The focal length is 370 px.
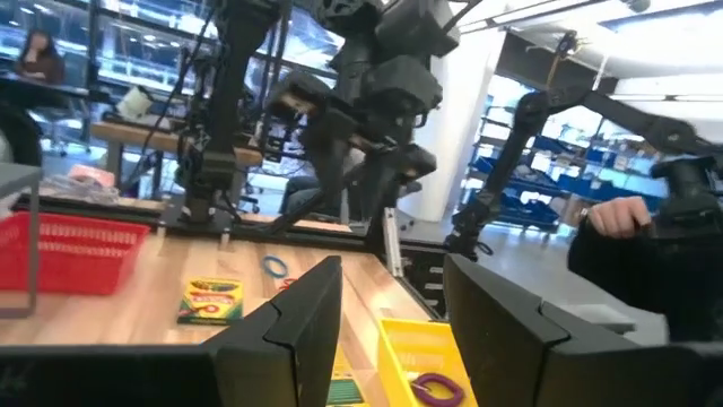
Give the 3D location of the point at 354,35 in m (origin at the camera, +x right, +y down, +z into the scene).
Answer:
(-0.010, -0.183, 0.390)

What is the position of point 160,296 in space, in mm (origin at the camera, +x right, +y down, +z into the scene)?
(-255, 113, 458)

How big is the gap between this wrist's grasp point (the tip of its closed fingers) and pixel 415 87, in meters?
0.250

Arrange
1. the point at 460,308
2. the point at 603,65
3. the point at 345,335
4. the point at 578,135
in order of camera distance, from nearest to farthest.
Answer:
1. the point at 460,308
2. the point at 345,335
3. the point at 603,65
4. the point at 578,135

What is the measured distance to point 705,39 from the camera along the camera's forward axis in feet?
10.450

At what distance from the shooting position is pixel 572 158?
187.87 inches

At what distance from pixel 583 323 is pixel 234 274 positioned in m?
0.556

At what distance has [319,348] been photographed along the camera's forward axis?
0.073 m

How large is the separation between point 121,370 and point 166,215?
28.38 inches

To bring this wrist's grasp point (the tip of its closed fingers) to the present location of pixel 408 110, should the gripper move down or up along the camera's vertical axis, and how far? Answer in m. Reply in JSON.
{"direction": "up", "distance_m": 0.110}

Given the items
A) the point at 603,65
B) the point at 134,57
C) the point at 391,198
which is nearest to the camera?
the point at 391,198

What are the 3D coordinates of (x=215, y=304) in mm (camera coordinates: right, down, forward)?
(-184, 120, 450)

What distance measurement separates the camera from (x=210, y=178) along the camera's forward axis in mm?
643

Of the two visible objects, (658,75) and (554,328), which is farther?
(658,75)

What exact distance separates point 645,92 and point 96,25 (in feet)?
18.221

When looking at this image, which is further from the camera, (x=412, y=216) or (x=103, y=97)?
(x=412, y=216)

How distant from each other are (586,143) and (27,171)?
550.4 centimetres

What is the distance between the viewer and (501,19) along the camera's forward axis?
10.861 ft

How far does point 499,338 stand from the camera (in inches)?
2.85

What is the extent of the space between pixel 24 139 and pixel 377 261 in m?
0.609

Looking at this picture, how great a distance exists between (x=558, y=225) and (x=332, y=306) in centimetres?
551.0

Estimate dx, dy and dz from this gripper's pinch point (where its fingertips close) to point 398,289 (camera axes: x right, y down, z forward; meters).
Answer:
(0.050, 0.127, 0.536)

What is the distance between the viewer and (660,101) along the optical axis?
13.091 ft

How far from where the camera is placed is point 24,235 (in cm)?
47.0

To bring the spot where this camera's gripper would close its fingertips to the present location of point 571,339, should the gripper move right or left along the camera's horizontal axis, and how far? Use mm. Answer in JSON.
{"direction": "right", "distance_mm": 24}

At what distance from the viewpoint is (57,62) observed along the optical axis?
306.6cm

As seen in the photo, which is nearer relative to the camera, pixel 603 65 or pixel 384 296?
pixel 384 296
